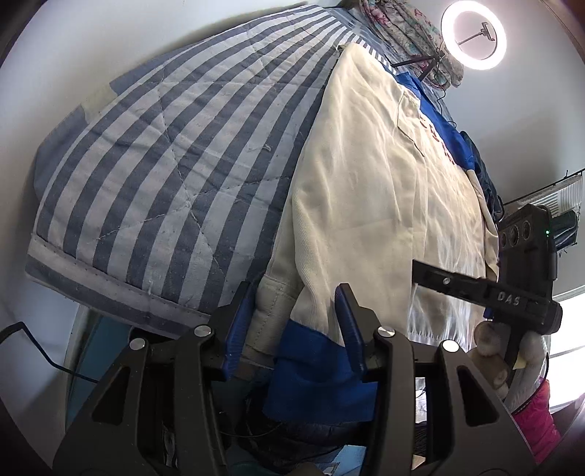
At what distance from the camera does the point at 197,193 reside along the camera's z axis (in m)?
0.14

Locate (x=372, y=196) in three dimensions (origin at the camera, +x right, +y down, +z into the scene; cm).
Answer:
(7.7, -3.5, 20.3)

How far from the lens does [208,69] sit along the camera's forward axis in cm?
16.0

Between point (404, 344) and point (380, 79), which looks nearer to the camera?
point (404, 344)

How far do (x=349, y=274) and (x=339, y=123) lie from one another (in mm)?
142

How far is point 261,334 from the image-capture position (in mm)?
124

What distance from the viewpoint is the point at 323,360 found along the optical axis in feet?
0.38

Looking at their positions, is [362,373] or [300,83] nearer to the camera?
[362,373]

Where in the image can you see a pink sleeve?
(538,420)

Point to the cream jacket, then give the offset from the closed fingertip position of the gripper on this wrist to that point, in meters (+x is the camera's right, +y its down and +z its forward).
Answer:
(365, 190), offset (0.069, -0.074, 0.069)

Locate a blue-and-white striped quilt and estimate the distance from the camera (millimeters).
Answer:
[157, 176], 123 millimeters

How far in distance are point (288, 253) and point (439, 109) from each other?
3.981 ft

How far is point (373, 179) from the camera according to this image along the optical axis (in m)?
0.21

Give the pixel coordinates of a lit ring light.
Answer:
[474, 34]

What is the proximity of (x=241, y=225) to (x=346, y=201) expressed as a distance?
3.51 inches

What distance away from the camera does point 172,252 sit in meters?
0.12

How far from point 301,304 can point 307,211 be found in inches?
2.47

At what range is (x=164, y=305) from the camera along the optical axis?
0.11m

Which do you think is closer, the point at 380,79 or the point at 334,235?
the point at 334,235

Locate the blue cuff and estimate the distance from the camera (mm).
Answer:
[314, 370], 113 mm

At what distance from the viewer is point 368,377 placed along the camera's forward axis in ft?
0.20

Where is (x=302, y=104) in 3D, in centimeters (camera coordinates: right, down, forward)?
(1.2, -13.6, 21.2)
